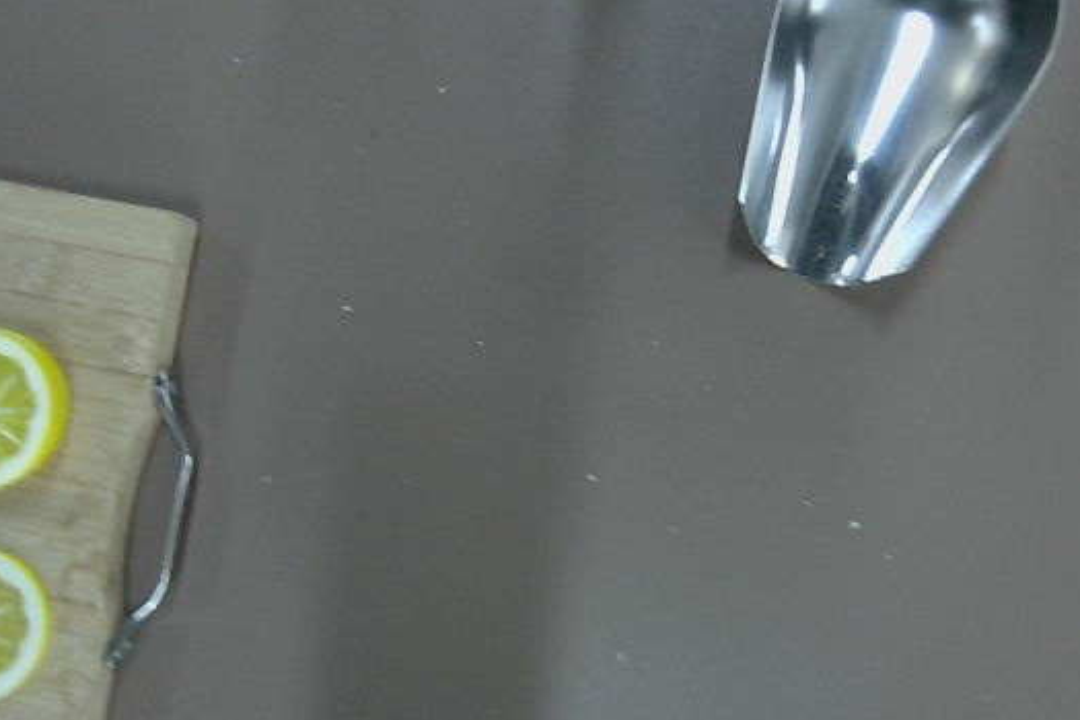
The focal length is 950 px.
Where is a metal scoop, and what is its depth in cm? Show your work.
Pixel: (916, 25)
Edges: (767, 46), (1019, 109)
Size in the image = sqrt((1019 - 767)**2 + (109 - 46)**2) = 260 px
Physical size ~ 9.4 cm
Depth = focal length * physical size / size in the image = 950 * 9.4 / 260 = 34.3 cm
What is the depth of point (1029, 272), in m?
0.37
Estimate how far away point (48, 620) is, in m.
0.36
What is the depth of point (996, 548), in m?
0.36
